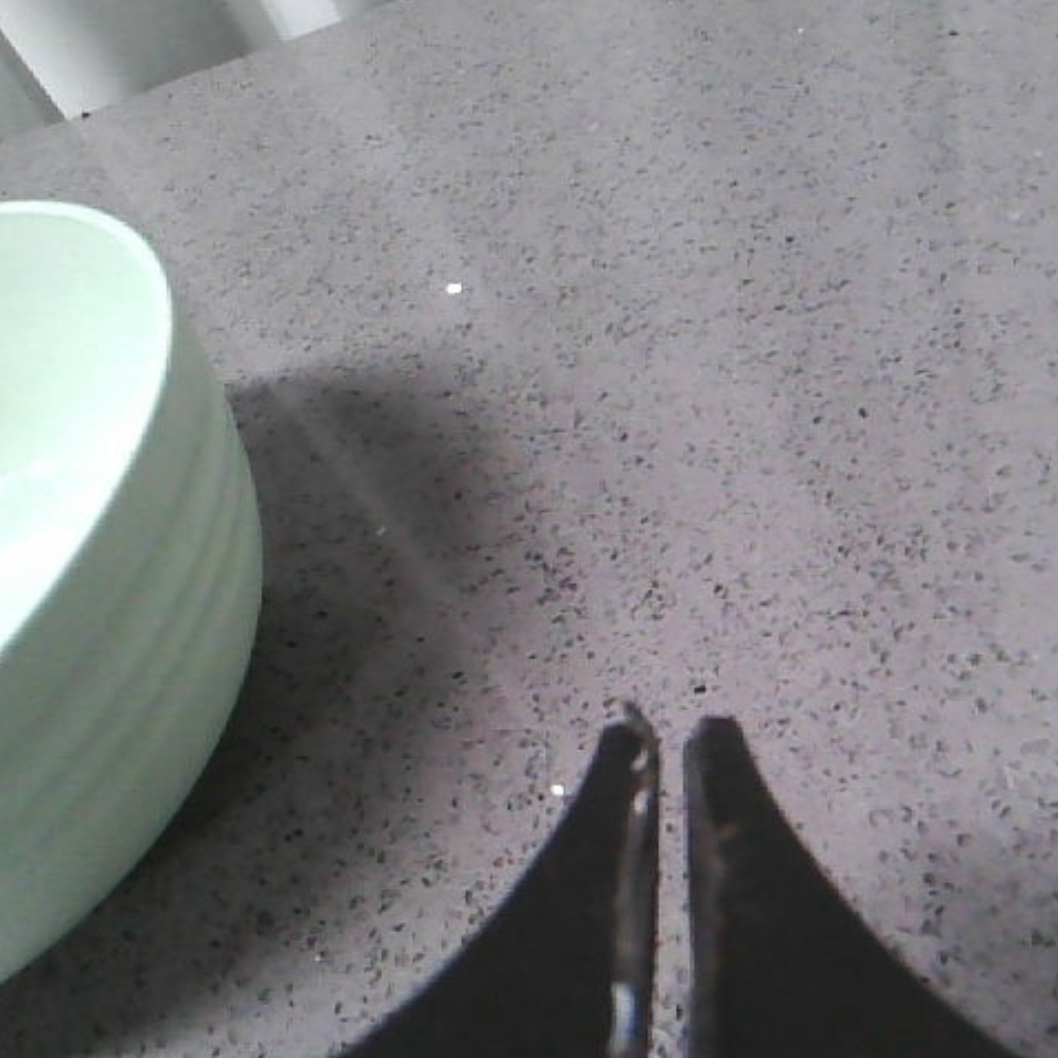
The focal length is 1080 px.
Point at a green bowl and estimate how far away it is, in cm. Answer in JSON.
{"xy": [98, 515], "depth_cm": 17.2}
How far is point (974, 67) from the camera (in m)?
0.359
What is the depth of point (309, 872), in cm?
23.2
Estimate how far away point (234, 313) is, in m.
0.388
